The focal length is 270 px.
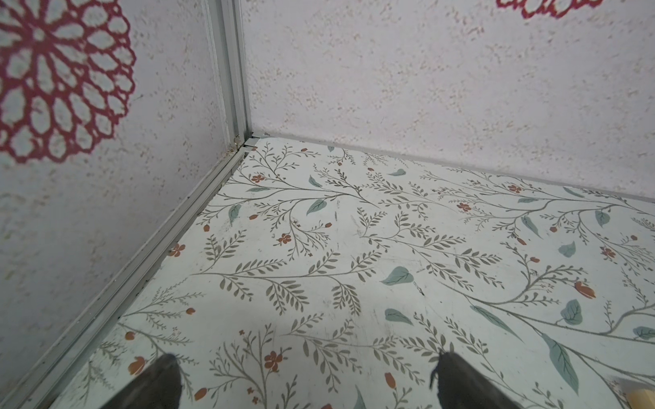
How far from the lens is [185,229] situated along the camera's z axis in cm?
28.5

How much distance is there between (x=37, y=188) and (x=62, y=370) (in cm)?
13.2

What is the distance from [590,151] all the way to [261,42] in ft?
1.626

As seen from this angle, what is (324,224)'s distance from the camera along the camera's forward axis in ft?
1.004

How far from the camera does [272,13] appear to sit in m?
0.386

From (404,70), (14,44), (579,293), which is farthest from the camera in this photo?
(404,70)

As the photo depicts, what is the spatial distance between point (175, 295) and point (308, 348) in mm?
123

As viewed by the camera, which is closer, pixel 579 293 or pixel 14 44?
pixel 14 44

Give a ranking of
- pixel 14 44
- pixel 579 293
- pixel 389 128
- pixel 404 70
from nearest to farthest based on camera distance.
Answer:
pixel 14 44
pixel 579 293
pixel 404 70
pixel 389 128

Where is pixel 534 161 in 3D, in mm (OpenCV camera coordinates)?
(310, -59, 431)

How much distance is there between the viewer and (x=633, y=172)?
41.2 cm

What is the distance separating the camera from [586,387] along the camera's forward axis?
20.4 cm

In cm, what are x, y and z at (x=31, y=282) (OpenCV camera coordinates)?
(-24.4, 6.1, 20.9)

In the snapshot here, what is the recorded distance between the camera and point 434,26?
0.361 meters

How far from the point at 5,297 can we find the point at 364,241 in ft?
0.994

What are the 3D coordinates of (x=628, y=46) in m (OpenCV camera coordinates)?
(0.343, -0.167, 0.339)

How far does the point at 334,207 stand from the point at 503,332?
19.3cm

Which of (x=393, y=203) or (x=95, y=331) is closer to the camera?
(x=95, y=331)

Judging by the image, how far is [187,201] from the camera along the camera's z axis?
0.375 meters

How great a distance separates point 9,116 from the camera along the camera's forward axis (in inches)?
7.06

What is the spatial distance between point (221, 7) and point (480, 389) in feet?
1.524

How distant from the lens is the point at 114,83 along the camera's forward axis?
0.253 meters

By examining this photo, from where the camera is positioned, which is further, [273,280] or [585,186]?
[585,186]
